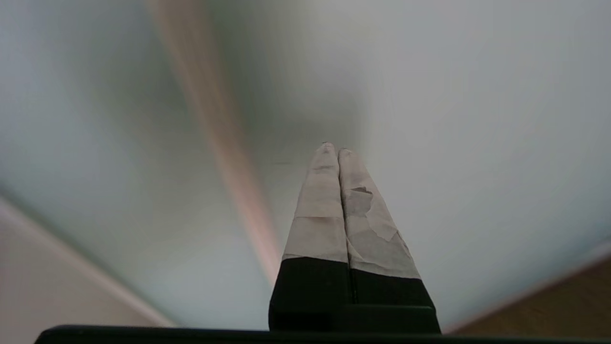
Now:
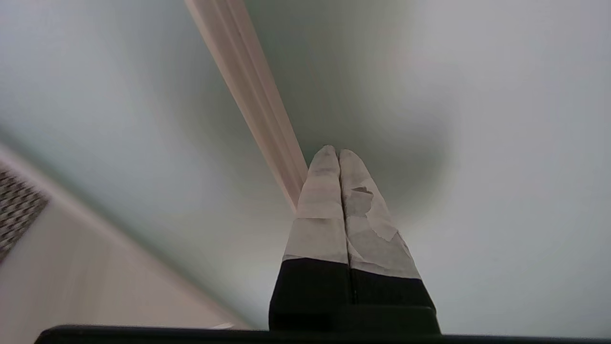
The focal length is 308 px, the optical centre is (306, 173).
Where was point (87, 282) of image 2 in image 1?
out of view
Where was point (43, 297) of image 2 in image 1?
out of view
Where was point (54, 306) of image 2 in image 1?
out of view
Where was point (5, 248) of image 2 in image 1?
out of view
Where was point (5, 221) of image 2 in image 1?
out of view
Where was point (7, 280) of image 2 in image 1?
out of view
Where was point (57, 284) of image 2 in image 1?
out of view
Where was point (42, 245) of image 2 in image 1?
out of view
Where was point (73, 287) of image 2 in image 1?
out of view
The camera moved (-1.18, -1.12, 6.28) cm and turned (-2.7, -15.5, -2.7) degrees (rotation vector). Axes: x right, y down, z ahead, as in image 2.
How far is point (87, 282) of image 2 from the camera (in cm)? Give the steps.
In image 1: out of view, so can't triangulate
Depth ≈ 56.3 cm
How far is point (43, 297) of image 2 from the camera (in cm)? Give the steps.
In image 1: out of view, so can't triangulate
Depth ≈ 56.0 cm
